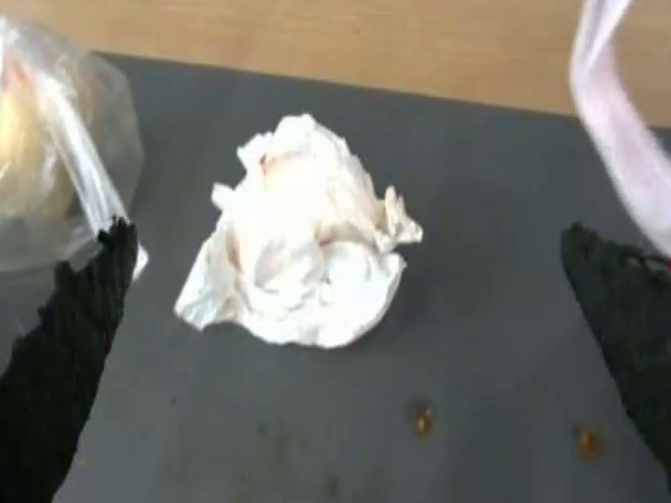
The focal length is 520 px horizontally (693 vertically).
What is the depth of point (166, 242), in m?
0.282
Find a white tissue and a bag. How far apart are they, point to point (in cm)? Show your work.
White tissue: pixel (299, 265), depth ≈ 24.5 cm
Bag: pixel (26, 155), depth ≈ 24.6 cm
Difference in the image plane ≈ 13.7 cm
Depth difference = 24.6 − 24.5 = 0.1 cm
Total distance = √(difference in the image plane² + depth difference²) = √(13.7² + 0.1²) = 13.7 cm
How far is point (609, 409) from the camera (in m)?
0.224
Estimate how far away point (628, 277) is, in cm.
10.2
